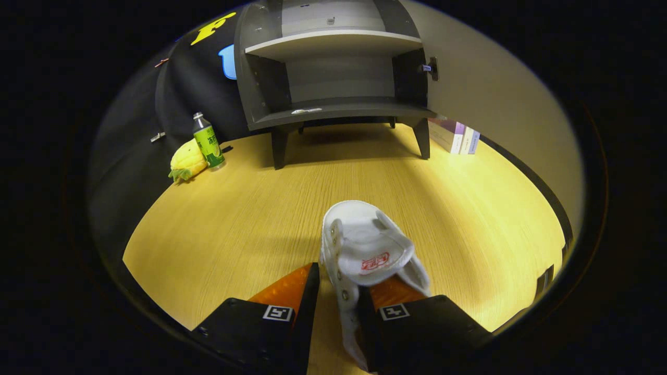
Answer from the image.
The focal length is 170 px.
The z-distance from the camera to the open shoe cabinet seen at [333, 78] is 0.42 m.
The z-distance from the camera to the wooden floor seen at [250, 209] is 0.25 m.
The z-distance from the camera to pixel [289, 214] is 0.24 m.
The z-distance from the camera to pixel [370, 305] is 0.08 m.
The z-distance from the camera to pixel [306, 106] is 0.33 m.
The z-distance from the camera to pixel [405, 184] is 0.27 m.
